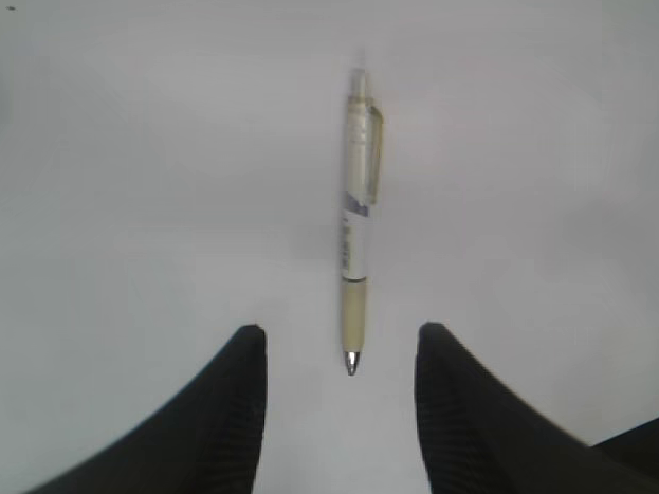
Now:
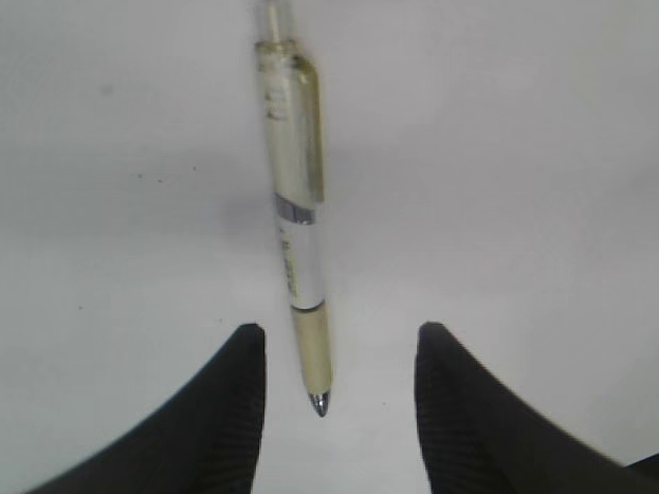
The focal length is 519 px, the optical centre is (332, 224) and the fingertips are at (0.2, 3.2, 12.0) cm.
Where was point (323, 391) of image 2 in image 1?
[356, 350]
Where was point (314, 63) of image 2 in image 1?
[382, 114]
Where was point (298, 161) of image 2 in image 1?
[365, 172]
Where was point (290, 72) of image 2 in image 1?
[369, 115]
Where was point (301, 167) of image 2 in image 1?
[366, 177]
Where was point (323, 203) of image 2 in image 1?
[375, 206]
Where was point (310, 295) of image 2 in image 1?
[359, 269]
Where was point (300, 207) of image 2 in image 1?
[361, 204]
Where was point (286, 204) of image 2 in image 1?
[351, 200]
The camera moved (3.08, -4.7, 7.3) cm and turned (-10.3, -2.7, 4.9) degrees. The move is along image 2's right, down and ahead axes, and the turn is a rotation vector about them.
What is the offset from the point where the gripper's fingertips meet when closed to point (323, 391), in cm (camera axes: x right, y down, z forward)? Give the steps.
Same point in image 1: (356, 350)
Lens distortion: small
With the camera's turn undone = (356, 350) rotated by (10.3, 2.7, -4.9) degrees = (386, 251)
Parallax in y = 251 - 391 = -140 px
Pixels from centre = 251 - 224 = 27 px
Depth = (focal length × move down - pixels from centre × move ahead) / parallax = (519 × (-4.7) - 27 × 7.3) / (-140) = (-2439.3 - 197.1) / (-140) = -2636.4 / (-140) = 18.8 cm
Right of the camera = (x - centre x) × depth / focal length = (323 - 332) × 18.8 / 519 = -0.3 cm
Down from the camera = (y - centre y) × depth / focal length = (391 - 224) × 18.8 / 519 = 6.0 cm
From the fingertips = (right, down, depth) - fingertips = (-0.3, 6.0, 18.8) - (0.2, 3.2, 12.0) = (-0.5, 2.8, 6.8) cm
Between the fingers? no
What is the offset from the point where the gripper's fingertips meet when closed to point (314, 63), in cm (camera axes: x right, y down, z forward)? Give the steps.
Same point in image 1: (382, 114)
Lens distortion: small
With the camera's turn undone = (382, 114) rotated by (10.3, 2.7, -4.9) degrees = (396, 5)
Parallax in x = 396 - 314 = 82 px
Pixels from centre = 396 - 332 = 64 px
Depth = (focal length × move right - pixels from centre × move ahead) / parallax = (519 × 3.08 - 64 × 7.3) / 82 = (1598.52 - 467.2) / 82 = 1131.32 / 82 = 13.8 cm
Right of the camera = (x - centre x) × depth / focal length = (314 - 332) × 13.8 / 519 = -0.5 cm
Down from the camera = (y - centre y) × depth / focal length = (63 - 224) × 13.8 / 519 = -4.3 cm
From the fingertips = (right, down, depth) - fingertips = (-0.5, -4.3, 13.8) - (0.2, 3.2, 12.0) = (-0.7, -7.5, 1.8) cm
Between the fingers? no
